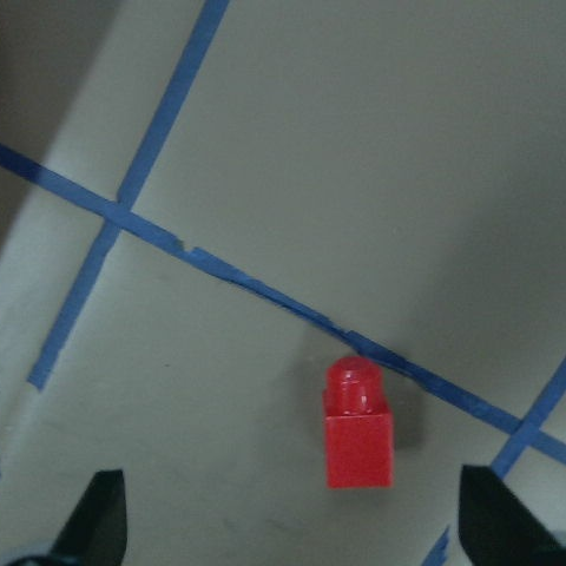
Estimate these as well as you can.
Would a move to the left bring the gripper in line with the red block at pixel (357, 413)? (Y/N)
N

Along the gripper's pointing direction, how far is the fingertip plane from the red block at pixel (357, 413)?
3.6 in

